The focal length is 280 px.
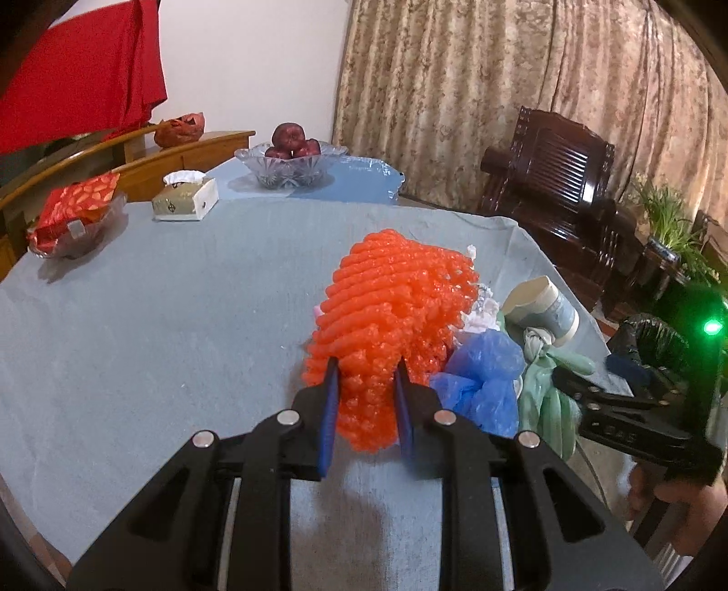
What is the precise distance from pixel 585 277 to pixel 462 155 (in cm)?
131.4

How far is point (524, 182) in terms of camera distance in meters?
1.45

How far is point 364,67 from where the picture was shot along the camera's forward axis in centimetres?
177.3

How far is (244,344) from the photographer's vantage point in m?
0.23

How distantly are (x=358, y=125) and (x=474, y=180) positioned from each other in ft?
3.58

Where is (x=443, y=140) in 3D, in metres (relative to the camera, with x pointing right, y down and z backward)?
(0.597, -1.214, -1.850)

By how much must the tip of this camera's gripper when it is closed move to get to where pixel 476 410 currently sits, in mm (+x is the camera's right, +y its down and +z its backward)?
(59, 25, -2)

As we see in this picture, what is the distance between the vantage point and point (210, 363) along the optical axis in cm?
21.1

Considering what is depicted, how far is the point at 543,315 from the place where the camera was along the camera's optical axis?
200mm

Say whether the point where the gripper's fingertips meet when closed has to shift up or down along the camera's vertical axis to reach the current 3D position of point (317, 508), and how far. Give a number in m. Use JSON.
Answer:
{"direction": "down", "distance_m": 0.095}

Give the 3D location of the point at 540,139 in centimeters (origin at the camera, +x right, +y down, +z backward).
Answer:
(111.8, -102.0, -132.4)

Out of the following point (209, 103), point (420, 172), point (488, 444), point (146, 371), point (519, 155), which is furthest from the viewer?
point (420, 172)

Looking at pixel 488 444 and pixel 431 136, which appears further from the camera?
pixel 431 136

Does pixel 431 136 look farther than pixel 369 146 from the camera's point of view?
No

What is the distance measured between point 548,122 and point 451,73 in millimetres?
815

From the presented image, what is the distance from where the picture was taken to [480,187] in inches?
74.60

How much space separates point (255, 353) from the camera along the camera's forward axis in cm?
22.6

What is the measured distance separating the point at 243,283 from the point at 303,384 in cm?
15.3

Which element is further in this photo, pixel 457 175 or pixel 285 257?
pixel 457 175

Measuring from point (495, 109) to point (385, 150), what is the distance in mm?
978

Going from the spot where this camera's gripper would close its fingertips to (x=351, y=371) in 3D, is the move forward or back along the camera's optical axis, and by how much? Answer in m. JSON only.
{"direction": "back", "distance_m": 0.027}

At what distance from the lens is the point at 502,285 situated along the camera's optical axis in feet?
1.13

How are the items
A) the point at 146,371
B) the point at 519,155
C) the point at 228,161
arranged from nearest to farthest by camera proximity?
the point at 146,371, the point at 228,161, the point at 519,155

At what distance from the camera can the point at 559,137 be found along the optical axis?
4.086 ft

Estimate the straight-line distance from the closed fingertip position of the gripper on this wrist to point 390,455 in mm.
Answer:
84

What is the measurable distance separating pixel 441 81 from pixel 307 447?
2343 mm

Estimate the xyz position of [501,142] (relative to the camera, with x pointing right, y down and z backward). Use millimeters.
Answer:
(965, -1112, -1607)
